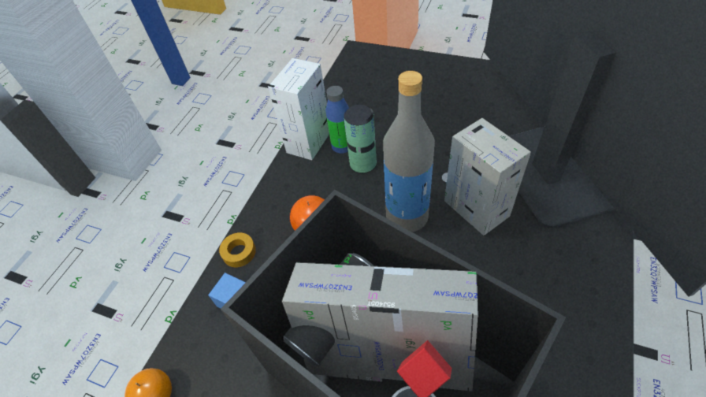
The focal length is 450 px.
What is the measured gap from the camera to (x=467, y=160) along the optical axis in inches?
27.49

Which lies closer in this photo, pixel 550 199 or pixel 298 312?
pixel 298 312

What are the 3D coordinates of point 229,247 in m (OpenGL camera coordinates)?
(-0.216, -0.086, -0.792)

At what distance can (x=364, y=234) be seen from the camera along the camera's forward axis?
23.69 inches

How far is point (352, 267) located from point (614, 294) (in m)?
0.443

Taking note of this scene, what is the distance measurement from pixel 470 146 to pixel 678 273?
12.92 inches

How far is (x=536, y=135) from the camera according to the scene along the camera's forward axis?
2.940 ft

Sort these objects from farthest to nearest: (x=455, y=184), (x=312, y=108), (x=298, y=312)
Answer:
(x=312, y=108) → (x=455, y=184) → (x=298, y=312)

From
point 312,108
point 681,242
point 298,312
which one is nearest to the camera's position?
point 298,312

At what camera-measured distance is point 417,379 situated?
0.458 m

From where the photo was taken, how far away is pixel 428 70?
1.067 m

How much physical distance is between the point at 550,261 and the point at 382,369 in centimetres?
35.5

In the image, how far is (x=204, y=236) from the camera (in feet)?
5.316

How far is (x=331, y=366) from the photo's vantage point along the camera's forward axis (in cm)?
57.1

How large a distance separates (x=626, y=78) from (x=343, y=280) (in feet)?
1.531

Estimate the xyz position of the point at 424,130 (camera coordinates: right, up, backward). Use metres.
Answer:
(0.100, 0.096, -0.635)

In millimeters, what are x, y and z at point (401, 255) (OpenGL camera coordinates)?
(62, -73, -576)

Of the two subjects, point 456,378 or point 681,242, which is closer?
point 456,378

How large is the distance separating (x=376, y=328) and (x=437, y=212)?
1.182ft

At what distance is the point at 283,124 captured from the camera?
34.11 inches

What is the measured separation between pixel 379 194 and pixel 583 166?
0.350 metres

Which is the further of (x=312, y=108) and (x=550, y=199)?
(x=312, y=108)

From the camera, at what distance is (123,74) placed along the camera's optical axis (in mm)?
2280
